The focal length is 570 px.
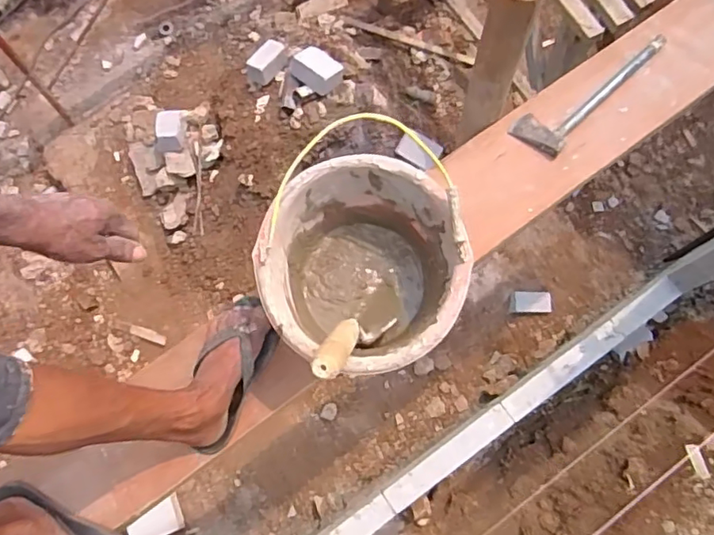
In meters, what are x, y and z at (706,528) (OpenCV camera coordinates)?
(1.161, 0.867, 1.882)

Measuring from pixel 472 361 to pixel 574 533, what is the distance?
76.3cm

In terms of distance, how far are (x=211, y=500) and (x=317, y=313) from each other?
1.890m

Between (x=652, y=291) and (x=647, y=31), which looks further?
(x=652, y=291)

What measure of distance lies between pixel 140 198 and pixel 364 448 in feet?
5.010

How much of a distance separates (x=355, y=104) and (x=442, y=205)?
1757 mm

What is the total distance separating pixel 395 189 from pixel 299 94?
1.669m

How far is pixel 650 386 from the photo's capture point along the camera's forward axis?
7.538ft

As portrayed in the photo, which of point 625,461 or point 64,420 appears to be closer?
point 64,420

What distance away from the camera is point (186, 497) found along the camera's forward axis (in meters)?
2.405

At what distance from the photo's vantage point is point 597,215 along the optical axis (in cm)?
263.8

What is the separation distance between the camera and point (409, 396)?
245.2cm

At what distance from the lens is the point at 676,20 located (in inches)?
41.21

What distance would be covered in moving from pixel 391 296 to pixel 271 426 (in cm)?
177.2

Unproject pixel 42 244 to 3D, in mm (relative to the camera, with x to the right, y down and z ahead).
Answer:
(-253, -19, 455)

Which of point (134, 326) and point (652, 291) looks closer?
point (652, 291)

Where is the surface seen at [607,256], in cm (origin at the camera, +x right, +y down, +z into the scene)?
(112.6, -4.8, 254.6)

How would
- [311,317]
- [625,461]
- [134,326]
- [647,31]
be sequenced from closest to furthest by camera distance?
[311,317]
[647,31]
[625,461]
[134,326]

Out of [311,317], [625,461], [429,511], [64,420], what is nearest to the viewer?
[64,420]

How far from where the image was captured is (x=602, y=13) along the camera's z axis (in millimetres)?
1777

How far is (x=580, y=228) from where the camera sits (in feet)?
8.663

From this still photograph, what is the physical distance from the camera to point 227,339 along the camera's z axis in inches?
31.91

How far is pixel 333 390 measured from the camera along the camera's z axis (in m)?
2.457
